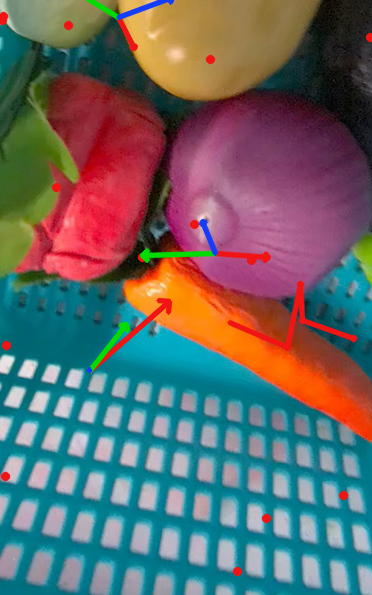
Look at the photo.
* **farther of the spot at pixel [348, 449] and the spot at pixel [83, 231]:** The spot at pixel [348, 449]
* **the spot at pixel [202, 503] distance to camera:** 228 mm
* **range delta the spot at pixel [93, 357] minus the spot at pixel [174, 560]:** 44 mm
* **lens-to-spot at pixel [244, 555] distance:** 219 mm
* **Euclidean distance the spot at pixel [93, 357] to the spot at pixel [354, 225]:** 149 mm
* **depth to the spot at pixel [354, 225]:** 153 mm
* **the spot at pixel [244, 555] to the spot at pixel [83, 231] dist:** 139 mm
